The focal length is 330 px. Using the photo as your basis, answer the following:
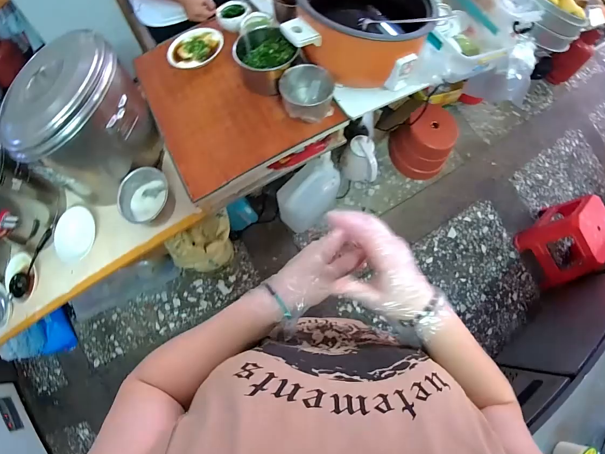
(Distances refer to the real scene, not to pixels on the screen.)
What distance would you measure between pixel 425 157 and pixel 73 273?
144.6 cm

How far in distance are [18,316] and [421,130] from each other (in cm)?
173.5

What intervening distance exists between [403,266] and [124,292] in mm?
1412

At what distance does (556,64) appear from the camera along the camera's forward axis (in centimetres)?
165.7

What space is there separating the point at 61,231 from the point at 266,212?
0.90 meters

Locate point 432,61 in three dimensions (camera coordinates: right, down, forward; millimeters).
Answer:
(367, -467, 799)

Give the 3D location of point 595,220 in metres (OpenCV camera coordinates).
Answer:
(1.358, -0.026, 1.085)

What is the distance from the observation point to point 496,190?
1.60 metres

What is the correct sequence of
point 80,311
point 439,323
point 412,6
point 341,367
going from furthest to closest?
point 80,311 → point 412,6 → point 439,323 → point 341,367

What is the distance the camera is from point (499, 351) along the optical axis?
1.35 meters

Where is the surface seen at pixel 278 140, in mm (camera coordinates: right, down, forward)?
(-62, -218, 823)

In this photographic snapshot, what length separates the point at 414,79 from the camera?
0.82 metres

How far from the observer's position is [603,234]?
104.9 centimetres

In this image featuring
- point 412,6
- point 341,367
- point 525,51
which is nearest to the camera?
point 341,367

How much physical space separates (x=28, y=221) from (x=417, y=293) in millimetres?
1127

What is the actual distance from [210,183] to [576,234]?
5.322ft

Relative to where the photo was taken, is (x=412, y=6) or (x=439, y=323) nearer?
(x=439, y=323)

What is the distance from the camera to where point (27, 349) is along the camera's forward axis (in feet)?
3.76

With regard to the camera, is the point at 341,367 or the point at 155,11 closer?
the point at 341,367

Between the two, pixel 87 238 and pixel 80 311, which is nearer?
pixel 87 238

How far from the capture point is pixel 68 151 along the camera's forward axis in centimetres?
78.1

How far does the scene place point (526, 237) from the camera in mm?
1483

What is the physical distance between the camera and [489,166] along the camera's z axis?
163.7cm
